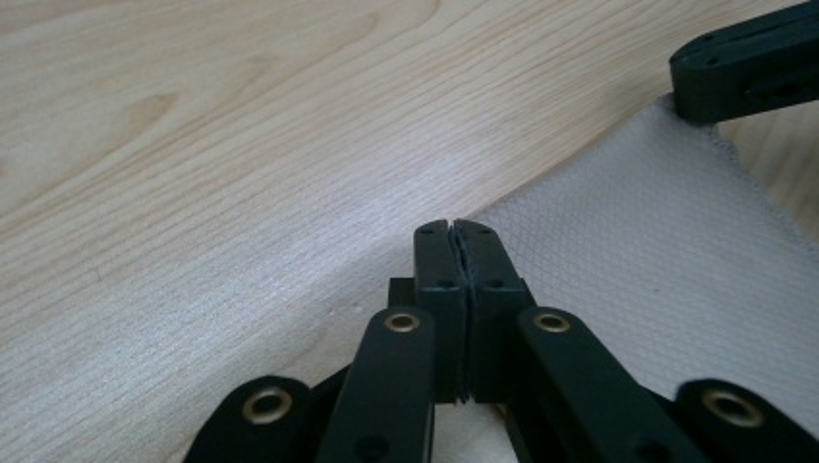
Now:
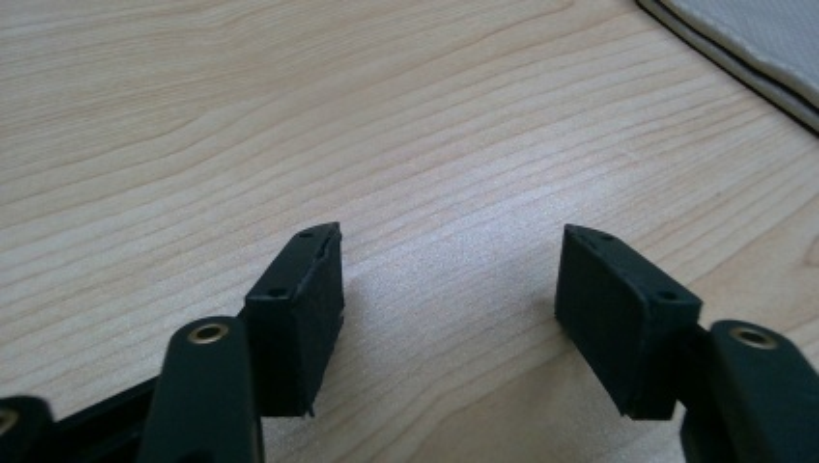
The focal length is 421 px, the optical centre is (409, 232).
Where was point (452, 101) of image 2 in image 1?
out of view
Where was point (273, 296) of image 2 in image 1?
on the gripper
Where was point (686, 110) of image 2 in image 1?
out of view
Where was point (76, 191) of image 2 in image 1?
out of view
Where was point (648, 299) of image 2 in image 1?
on the gripper
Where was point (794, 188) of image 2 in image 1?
out of view
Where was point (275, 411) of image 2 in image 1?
on the gripper
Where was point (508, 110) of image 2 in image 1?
out of view
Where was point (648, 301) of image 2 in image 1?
on the gripper
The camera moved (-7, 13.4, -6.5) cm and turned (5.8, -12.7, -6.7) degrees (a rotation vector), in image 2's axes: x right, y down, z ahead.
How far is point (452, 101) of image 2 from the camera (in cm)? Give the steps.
In image 1: out of view, so can't triangulate
Depth ≈ 14.6 cm
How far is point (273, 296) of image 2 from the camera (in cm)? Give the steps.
In image 1: it moves with the camera, so can't triangulate
Depth ≈ 6.6 cm
